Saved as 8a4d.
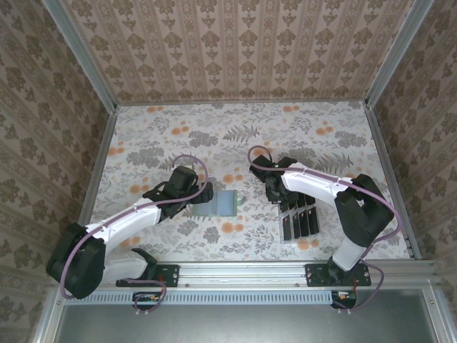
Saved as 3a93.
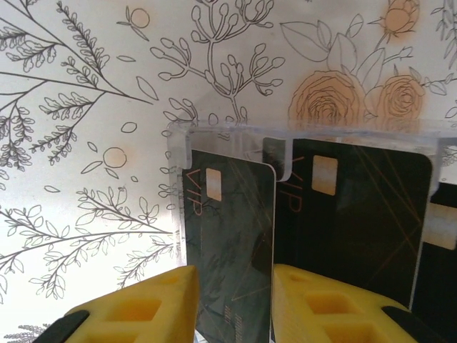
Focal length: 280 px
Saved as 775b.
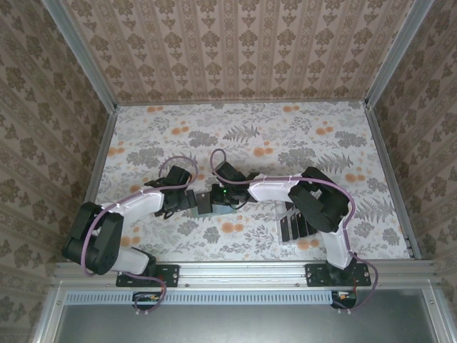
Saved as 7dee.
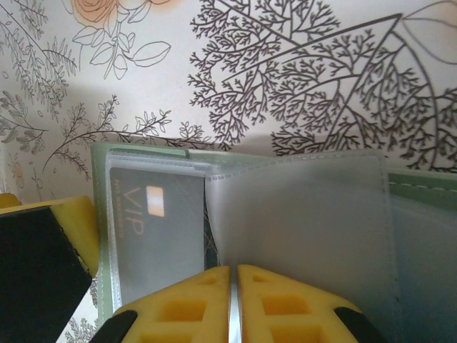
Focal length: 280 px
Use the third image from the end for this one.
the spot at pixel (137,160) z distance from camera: 4.6 inches
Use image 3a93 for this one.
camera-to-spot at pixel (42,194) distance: 4.4 inches
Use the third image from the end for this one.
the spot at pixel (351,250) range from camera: 3.0 inches
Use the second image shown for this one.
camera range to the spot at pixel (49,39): 3.9 inches
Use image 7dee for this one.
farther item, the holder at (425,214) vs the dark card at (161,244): the dark card
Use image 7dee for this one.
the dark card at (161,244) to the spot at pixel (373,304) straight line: 3.1 inches
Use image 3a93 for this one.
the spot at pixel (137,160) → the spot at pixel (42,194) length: 1.6 inches
